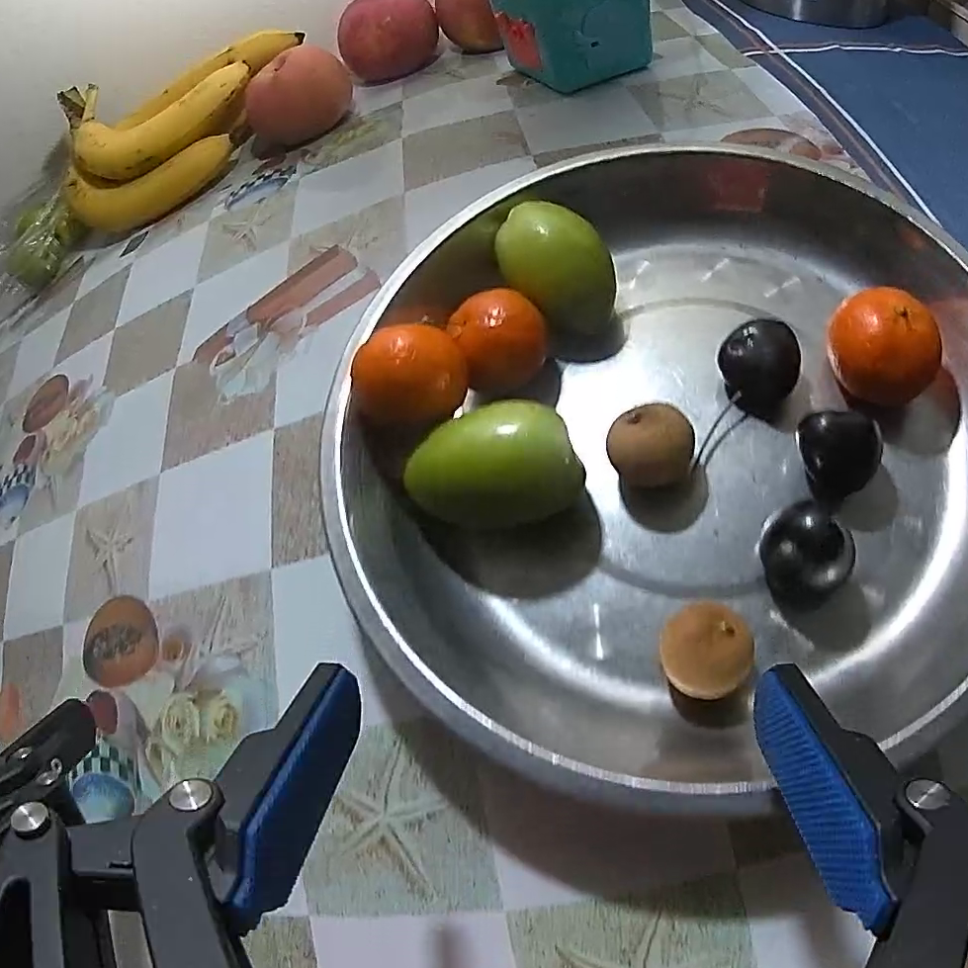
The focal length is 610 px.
**Viewing this photo upside down, on which side of the small brown round fruit at (652, 436) does the green fruit at (497, 468) appear: right or left?**
right

**Suppose you trimmed away the left half of the picture. Would most of the tangerine at (882, 342) remain?**
yes

**For a person facing the camera, which one is on their right, the green fruit at (497, 468) or the small brown round fruit at (652, 436)?**
the green fruit

